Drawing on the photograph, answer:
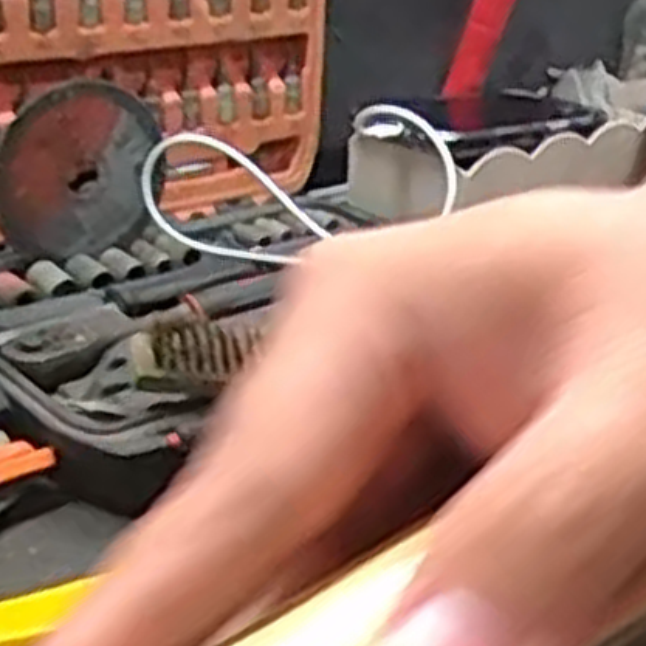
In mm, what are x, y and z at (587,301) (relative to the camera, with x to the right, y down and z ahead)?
(38, -3, 174)

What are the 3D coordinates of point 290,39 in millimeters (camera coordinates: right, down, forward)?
(-17, -150, 638)

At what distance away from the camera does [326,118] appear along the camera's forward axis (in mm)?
686

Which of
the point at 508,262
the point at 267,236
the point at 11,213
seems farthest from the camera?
the point at 267,236

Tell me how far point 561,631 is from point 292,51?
0.531 meters

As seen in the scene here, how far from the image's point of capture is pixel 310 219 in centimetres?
64.5

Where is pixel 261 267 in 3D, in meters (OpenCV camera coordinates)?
(-0.029, -0.026, 0.574)

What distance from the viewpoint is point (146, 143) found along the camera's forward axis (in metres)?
0.576

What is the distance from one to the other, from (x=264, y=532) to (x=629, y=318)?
0.060m

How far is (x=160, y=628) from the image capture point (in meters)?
0.152

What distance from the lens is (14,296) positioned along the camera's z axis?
542 mm

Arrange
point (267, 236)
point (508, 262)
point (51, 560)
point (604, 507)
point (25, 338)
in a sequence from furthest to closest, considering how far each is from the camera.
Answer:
point (267, 236)
point (25, 338)
point (51, 560)
point (508, 262)
point (604, 507)

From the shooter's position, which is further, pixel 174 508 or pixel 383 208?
pixel 383 208

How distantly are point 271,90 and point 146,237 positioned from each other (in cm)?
11.4

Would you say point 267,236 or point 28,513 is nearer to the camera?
point 28,513

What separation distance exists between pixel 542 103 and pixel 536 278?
1.965 ft

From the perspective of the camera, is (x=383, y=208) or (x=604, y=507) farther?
(x=383, y=208)

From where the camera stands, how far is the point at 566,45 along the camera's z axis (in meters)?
0.823

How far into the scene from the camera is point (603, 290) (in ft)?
0.571

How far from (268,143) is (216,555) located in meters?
0.517

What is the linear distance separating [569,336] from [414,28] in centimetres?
57.0

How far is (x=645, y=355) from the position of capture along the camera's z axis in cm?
16.5

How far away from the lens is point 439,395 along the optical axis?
0.599 feet
